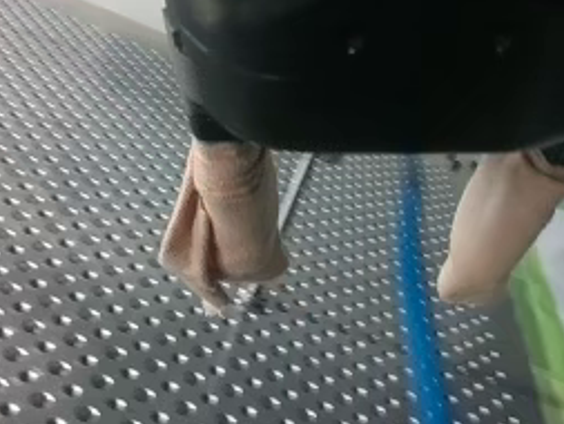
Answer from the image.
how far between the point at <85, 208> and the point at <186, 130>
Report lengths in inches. Close to 6.4 inches.
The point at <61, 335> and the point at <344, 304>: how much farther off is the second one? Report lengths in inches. It's 4.1 inches deeper.
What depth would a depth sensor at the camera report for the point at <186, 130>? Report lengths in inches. It's 22.8 inches away.
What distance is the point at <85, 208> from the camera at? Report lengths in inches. Maybe 17.2 inches.
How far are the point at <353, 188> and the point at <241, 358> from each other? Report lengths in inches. approx 10.6 inches
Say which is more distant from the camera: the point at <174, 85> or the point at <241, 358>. The point at <174, 85>.
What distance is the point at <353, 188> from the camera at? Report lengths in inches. Somewhere near 23.7 inches.
